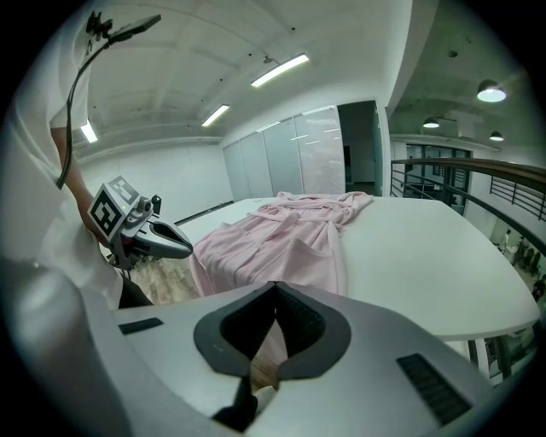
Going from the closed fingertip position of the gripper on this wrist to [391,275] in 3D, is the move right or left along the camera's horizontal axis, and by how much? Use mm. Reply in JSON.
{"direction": "right", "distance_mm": 190}

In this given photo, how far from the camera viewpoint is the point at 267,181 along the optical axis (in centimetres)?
410.4

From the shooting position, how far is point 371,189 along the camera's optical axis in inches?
154.96

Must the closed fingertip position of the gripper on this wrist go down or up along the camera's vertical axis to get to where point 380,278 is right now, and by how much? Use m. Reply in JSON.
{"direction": "down", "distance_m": 0.036}

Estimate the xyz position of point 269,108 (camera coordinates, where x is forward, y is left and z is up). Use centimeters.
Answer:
(302.7, 25.0, 333.5)

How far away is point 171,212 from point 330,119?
546.2cm

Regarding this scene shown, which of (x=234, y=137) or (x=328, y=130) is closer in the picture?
(x=328, y=130)

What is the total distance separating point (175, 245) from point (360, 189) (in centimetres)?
519.8

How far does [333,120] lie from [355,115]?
2.041m

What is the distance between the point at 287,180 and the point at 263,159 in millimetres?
1118

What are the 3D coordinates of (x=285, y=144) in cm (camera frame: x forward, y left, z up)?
(330.1, -22.0, 220.4)

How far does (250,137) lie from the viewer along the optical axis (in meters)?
3.781

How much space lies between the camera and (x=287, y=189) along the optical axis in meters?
3.822

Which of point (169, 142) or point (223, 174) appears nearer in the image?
point (169, 142)

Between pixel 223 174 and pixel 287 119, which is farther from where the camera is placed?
pixel 223 174

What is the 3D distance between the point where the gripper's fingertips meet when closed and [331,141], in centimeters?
350.1

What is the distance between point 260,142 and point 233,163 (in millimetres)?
1569

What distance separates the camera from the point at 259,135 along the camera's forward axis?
11.725ft

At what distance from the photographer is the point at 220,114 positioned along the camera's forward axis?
146.77 inches

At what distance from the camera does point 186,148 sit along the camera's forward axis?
12.128 ft

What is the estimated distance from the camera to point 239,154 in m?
4.313

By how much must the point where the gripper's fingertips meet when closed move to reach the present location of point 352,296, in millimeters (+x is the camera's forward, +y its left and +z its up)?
(43, -113, -52)

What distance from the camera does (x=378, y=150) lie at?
2437mm

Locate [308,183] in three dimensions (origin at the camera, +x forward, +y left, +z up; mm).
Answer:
(3423, -860, 1062)

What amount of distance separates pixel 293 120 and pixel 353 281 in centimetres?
393.3
